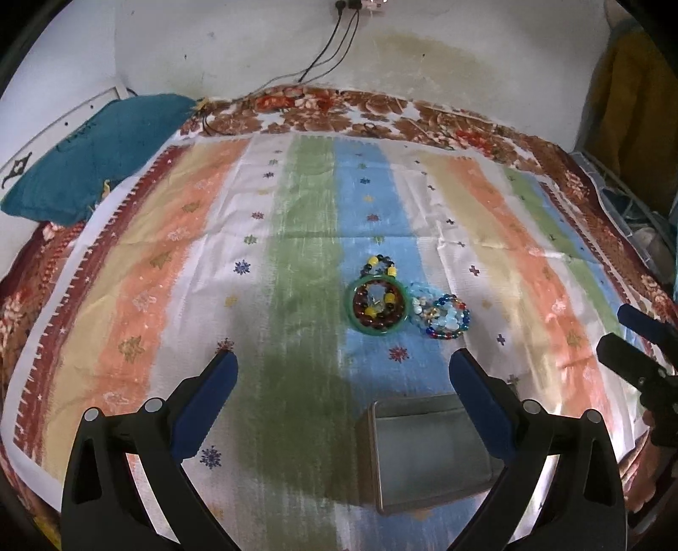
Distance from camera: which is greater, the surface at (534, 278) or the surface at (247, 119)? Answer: Ranking the surface at (534, 278) and the surface at (247, 119) by depth, the farther comes out as the surface at (247, 119).
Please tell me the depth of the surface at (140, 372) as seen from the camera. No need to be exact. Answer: The image puts the surface at (140, 372) at a depth of 208 mm.
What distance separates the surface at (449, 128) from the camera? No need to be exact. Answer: The range from the camera to the surface at (449, 128) is 724 mm.
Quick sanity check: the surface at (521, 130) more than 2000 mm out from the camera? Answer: no
